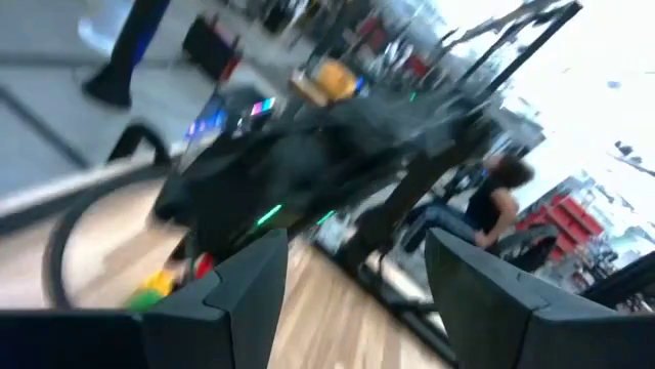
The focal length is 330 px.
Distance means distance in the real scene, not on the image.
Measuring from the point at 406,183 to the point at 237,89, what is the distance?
1.606 metres

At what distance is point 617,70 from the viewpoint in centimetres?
394.5

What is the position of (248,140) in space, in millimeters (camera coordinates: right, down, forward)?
(-50, -29, 205)

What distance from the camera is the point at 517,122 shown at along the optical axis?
480.1 centimetres

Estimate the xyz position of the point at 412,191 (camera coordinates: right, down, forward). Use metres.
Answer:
(0.140, 0.006, 0.560)

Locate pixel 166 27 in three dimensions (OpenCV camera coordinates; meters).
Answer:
(-1.569, -1.537, 3.158)

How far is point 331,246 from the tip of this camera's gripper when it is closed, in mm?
595

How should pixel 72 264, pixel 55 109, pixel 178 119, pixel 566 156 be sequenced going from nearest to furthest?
pixel 72 264, pixel 55 109, pixel 178 119, pixel 566 156

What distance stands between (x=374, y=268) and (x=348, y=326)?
0.603 ft

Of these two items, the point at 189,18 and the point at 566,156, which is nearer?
the point at 189,18

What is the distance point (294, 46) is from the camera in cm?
517.1

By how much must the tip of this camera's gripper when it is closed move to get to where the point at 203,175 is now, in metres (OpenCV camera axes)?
(-0.090, -0.026, 0.100)

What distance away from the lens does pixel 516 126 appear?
4816 millimetres

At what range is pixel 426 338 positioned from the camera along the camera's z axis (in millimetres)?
705

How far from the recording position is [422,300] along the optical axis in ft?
2.276

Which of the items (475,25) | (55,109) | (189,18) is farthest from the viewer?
(475,25)

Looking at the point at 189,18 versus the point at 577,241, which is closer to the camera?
the point at 189,18

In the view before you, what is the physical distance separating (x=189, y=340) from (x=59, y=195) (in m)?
0.463

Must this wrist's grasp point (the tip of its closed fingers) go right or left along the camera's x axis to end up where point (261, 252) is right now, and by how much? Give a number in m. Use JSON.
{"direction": "left", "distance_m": 0.028}

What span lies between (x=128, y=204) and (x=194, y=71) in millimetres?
2814

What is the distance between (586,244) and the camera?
4.619 m

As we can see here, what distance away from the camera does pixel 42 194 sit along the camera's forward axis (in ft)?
1.252

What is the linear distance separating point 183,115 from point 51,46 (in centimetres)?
78.5

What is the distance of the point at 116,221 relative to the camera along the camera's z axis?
42.9 centimetres

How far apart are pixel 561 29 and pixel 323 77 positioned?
110.8 centimetres

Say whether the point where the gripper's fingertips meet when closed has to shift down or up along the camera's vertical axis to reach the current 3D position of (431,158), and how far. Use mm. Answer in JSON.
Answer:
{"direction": "up", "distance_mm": 62}

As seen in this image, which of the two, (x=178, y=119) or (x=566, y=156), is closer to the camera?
(x=178, y=119)
